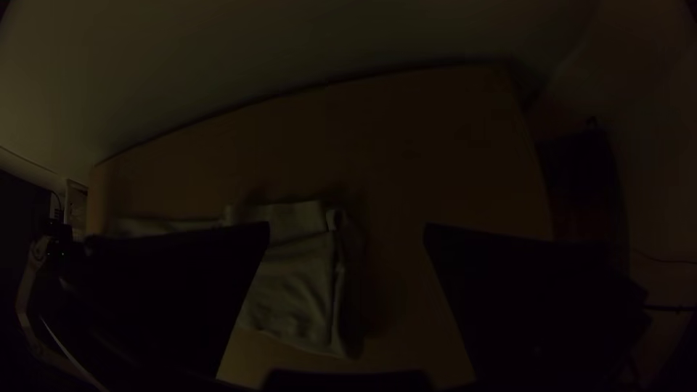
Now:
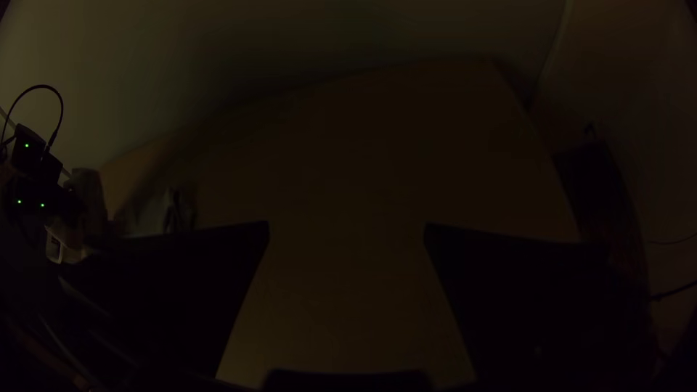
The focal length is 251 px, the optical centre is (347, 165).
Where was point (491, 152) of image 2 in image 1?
[488, 195]
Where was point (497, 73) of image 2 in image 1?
[508, 90]
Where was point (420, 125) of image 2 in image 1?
[415, 159]
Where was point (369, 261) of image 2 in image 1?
[356, 300]
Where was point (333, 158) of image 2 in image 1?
[322, 193]
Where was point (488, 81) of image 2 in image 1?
[497, 101]
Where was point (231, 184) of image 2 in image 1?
[221, 211]
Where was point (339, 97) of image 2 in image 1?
[328, 114]
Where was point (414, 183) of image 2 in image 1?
[404, 227]
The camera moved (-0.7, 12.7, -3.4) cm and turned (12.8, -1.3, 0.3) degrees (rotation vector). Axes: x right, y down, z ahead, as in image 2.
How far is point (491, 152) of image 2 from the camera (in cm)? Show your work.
In image 1: (488, 195)
Lens distortion: too large to triangulate
Depth by eye ≈ 32.2 cm
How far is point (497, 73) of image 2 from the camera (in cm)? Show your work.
In image 1: (508, 90)
Lens distortion: too large to triangulate
Depth by eye ≈ 39.2 cm
